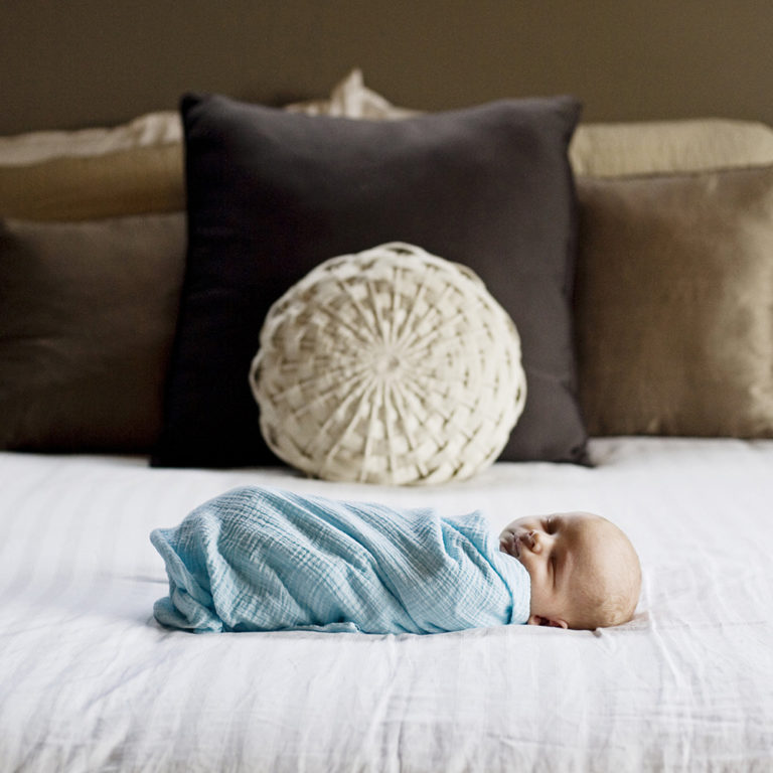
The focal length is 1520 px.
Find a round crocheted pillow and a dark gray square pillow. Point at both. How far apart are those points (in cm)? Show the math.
Round crocheted pillow: pixel (389, 369), depth ≈ 198.4 cm
Dark gray square pillow: pixel (360, 207), depth ≈ 215.8 cm
Gap in the image plane ≈ 23.5 cm
Depth gap = 215.8 − 198.4 = 17.4 cm
Total distance = √(gap in the image plane² + depth gap²) = √(23.5² + 17.4²) = 29.2 cm
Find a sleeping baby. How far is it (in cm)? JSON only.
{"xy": [388, 568], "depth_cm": 146.9}
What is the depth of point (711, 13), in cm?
277.6
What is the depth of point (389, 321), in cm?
201.5
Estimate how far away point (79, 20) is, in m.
2.867
